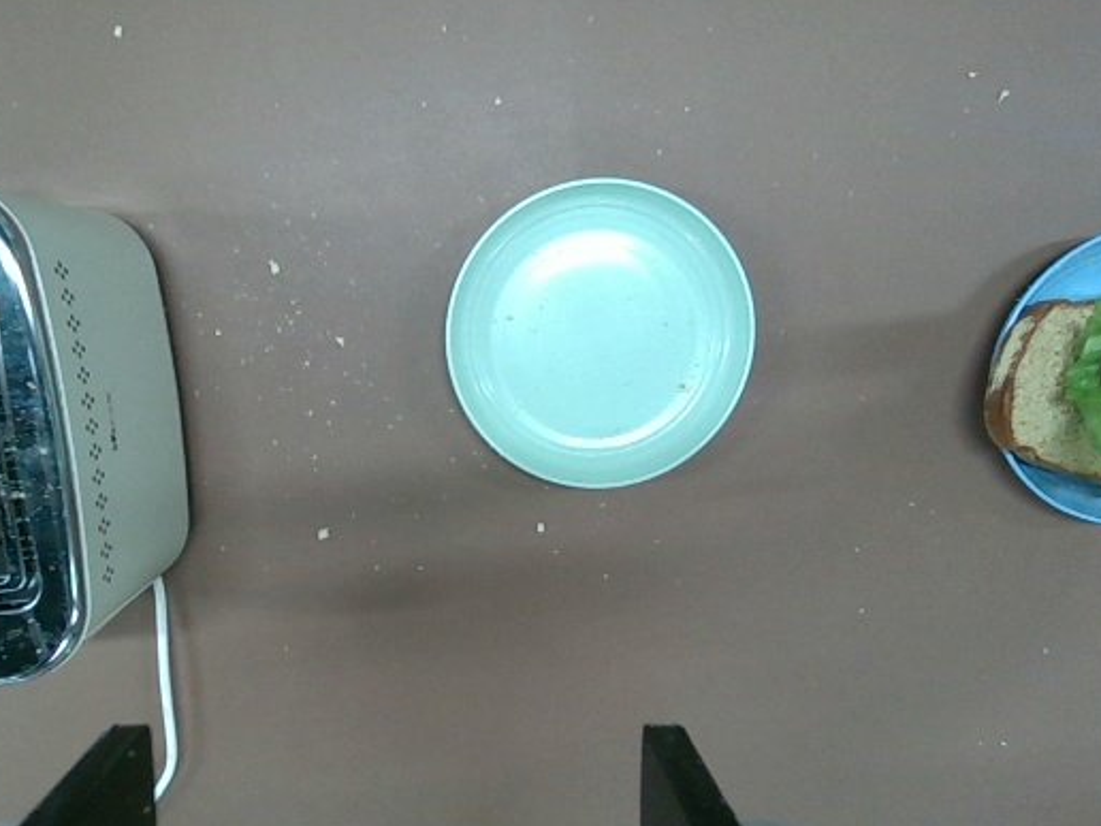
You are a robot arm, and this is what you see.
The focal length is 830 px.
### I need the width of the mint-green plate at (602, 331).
roughly 20.0 centimetres

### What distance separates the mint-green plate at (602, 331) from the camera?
roughly 54.8 centimetres

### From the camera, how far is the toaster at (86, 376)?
roughly 41.7 centimetres

